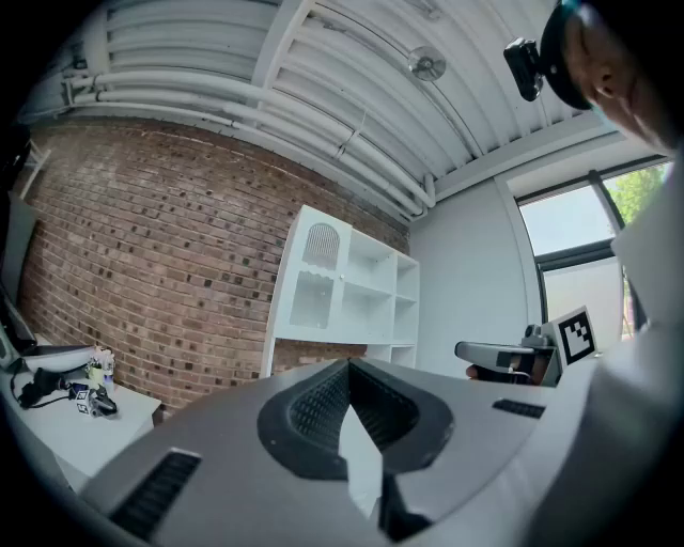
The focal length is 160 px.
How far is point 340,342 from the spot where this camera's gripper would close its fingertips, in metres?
0.693

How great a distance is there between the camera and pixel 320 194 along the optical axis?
4.003 feet

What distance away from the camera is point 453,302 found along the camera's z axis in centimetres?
121.1

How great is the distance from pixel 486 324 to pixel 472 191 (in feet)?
4.050

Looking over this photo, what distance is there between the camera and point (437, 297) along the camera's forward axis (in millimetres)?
1342

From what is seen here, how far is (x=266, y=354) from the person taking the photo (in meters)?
0.669

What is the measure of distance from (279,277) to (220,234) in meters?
0.458

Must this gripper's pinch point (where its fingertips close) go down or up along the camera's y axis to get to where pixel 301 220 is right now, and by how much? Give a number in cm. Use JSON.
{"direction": "up", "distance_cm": 31.1}

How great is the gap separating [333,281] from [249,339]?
22.86 inches

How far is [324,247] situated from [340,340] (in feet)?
1.526

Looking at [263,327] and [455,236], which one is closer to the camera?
[263,327]

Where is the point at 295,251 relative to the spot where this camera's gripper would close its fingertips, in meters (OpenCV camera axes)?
(-0.224, -0.152, 0.597)

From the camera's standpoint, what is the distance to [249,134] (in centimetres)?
90.7

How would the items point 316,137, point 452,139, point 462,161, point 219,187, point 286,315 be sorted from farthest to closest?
point 462,161 → point 452,139 → point 316,137 → point 219,187 → point 286,315

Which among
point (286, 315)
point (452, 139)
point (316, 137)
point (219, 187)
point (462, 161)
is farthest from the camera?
point (462, 161)

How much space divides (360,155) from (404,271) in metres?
1.028

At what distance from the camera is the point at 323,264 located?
2.540 ft

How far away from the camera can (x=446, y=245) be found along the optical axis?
4.548 feet

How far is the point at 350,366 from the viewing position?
9.9 cm

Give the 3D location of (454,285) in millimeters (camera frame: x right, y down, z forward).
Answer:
(968, 107, 1239)

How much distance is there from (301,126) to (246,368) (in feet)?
5.315

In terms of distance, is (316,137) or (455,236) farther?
(455,236)

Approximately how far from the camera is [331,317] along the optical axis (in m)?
0.742

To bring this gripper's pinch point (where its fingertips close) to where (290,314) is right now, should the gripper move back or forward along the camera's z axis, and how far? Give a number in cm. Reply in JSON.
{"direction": "forward", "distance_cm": 53.7}

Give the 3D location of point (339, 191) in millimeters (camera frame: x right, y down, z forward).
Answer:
(-35, -726, 1339)

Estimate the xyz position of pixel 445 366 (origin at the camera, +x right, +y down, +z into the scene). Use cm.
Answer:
(84.3, 77.7, 109.6)

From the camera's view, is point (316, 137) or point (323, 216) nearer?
point (323, 216)
